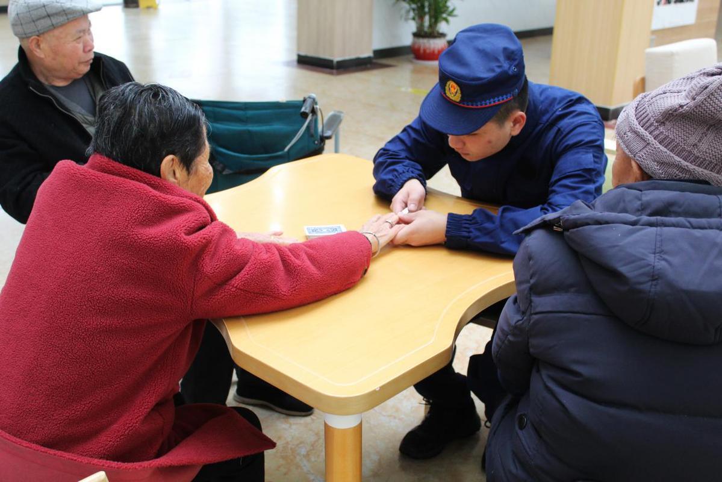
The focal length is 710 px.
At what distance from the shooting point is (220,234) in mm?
1397

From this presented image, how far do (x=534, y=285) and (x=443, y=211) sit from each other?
859 millimetres

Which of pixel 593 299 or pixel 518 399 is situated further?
pixel 518 399

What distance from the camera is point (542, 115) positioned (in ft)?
6.45

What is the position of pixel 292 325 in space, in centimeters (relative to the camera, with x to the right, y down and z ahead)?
(-14, 17, 145)

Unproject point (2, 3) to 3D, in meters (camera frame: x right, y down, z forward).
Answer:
(-5.74, -3.79, 11.33)

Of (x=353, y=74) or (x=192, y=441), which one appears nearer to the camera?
(x=192, y=441)

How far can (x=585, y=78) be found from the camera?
5.79 meters

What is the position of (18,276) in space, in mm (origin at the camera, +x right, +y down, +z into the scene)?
(-653, 68, 1349)

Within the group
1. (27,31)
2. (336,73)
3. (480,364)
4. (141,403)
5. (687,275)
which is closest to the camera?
(687,275)

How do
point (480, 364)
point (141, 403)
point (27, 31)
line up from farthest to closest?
1. point (27, 31)
2. point (480, 364)
3. point (141, 403)

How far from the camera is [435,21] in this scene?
7891 mm

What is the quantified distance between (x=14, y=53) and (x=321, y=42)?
11.3 ft

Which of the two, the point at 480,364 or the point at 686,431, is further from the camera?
the point at 480,364

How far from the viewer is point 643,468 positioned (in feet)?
3.79

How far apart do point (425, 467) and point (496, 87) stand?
45.9 inches

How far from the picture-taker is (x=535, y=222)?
1.26 m

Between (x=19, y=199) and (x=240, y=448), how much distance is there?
4.13ft

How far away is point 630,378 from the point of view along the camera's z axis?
111 cm

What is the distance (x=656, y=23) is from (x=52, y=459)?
6.18m

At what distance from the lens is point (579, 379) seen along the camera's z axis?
1.14 m

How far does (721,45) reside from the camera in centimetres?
970

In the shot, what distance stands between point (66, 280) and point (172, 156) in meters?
0.31
